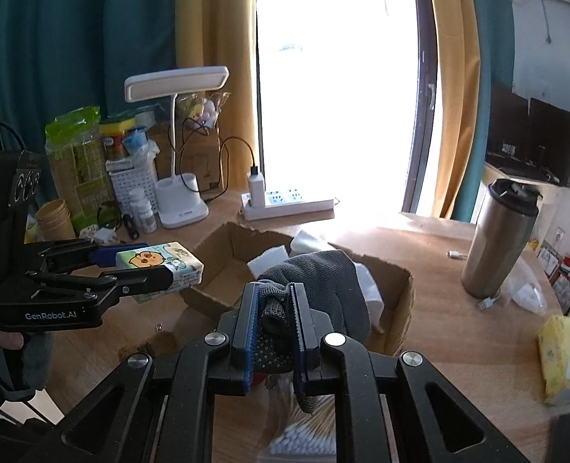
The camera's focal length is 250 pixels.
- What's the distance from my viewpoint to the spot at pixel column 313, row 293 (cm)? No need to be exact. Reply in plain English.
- The camera is 14 centimeters from the spot at pixel column 313, row 293.
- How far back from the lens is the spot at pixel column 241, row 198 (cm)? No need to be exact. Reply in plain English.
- 53 centimeters from the camera.
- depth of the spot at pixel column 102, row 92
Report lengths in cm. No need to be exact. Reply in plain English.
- I'd say 51 centimeters.
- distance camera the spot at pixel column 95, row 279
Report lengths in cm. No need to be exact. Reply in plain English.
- The camera is 12 centimeters from the spot at pixel column 95, row 279.
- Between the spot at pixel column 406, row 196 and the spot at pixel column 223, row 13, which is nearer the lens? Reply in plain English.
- The spot at pixel column 223, row 13 is closer to the camera.
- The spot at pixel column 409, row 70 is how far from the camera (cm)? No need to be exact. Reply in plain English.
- The depth is 94 centimeters.
